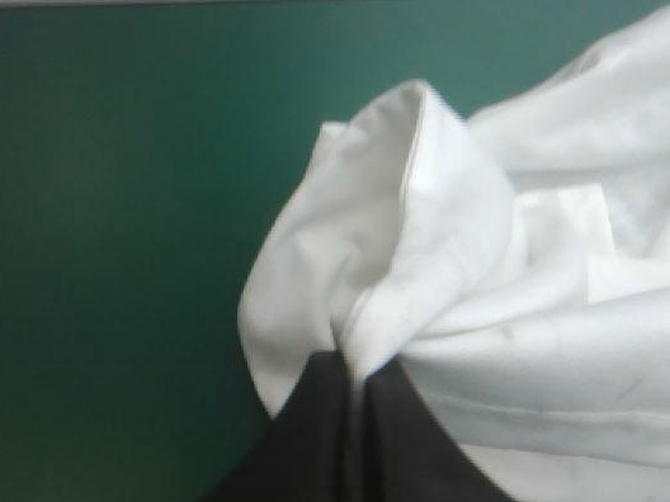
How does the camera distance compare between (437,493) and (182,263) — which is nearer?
(437,493)

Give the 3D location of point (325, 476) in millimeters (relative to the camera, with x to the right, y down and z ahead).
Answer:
(-1, 28, 78)

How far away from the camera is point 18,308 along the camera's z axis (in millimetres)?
296

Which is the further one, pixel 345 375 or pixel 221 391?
pixel 221 391

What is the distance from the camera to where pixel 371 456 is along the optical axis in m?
0.095

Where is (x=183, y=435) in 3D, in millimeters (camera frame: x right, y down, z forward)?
(-65, 79, 275)

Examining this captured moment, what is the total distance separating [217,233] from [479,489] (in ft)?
0.808

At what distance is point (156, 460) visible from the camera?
0.892 feet

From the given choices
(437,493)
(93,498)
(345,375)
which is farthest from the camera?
(93,498)

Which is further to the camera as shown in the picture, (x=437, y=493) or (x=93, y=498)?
(x=93, y=498)

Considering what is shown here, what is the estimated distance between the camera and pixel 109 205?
314 millimetres

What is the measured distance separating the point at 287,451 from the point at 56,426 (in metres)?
0.231

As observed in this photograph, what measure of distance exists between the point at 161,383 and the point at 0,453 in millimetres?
71

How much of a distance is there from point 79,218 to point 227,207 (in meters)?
0.072

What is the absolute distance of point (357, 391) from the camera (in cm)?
10.8

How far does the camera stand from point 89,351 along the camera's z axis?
0.940 feet

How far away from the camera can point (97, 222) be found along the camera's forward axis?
1.018 ft

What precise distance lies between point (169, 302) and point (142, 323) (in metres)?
0.015

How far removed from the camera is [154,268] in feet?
0.976

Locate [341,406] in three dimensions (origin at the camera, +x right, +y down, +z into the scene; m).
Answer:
(0.001, 0.024, 0.097)

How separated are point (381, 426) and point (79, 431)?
0.742ft

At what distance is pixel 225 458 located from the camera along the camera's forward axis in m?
0.272

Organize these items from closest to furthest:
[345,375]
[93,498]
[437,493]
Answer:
[437,493] → [345,375] → [93,498]
